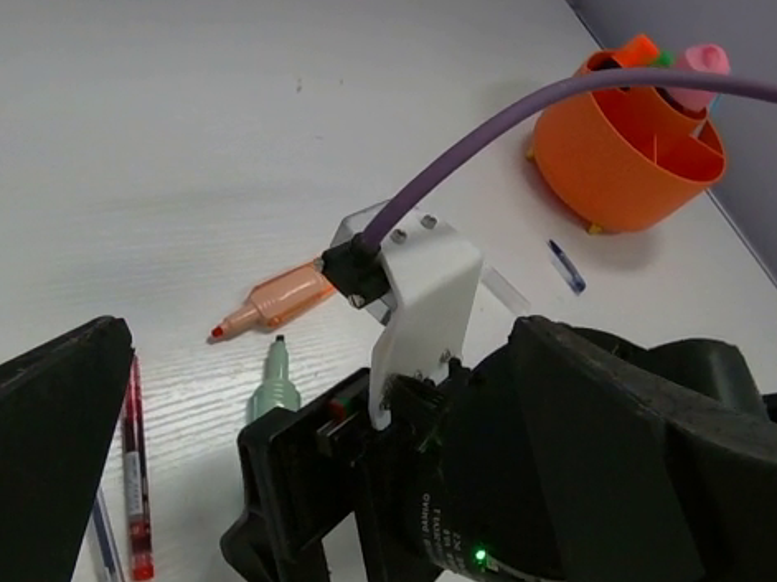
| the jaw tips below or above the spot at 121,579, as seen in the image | Above. |
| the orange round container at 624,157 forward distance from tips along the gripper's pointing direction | 297 millimeters. |
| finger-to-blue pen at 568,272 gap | 428 millimeters. |
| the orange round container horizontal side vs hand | Right. |
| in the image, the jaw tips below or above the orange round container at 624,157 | Below. |
